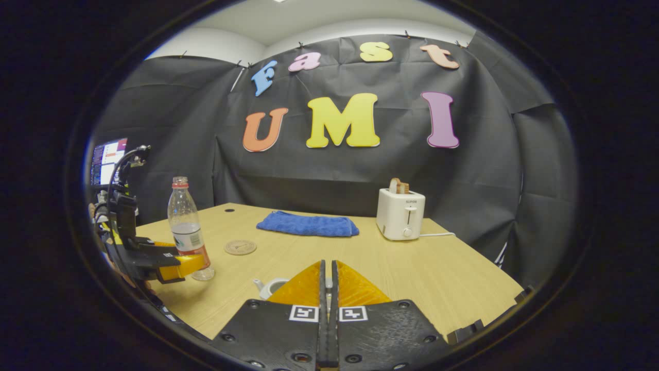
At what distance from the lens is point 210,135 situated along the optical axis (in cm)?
85.8

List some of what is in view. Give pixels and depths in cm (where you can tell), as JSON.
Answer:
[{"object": "round coaster", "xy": [240, 247], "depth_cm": 35.7}, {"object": "wooden table", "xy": [437, 268], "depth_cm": 27.1}, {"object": "blue cloth", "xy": [307, 225], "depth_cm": 54.7}, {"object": "teapot", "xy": [267, 286], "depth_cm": 16.5}, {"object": "white toaster", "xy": [400, 214], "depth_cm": 44.2}, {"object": "bottle", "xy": [186, 226]}]

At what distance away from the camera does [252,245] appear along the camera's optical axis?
380 mm

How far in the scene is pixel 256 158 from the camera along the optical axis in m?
0.84

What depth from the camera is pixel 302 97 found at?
765mm

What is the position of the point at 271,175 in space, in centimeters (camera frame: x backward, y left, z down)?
(-80.8, 31.5, -8.5)

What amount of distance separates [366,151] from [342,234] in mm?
405

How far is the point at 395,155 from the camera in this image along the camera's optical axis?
625 mm

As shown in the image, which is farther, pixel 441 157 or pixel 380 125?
pixel 380 125

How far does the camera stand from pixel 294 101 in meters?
0.78

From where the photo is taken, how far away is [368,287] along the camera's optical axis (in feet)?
0.29

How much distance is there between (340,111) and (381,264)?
724 mm

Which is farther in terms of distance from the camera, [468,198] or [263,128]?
[263,128]

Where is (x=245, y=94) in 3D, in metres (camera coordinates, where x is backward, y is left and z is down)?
(-0.887, 0.637, -0.797)

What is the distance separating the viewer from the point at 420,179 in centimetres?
61.0

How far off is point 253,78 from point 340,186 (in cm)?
119.0

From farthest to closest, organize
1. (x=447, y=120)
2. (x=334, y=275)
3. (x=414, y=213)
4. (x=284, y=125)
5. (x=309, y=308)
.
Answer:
1. (x=284, y=125)
2. (x=447, y=120)
3. (x=414, y=213)
4. (x=334, y=275)
5. (x=309, y=308)

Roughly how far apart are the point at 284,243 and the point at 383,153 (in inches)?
21.14
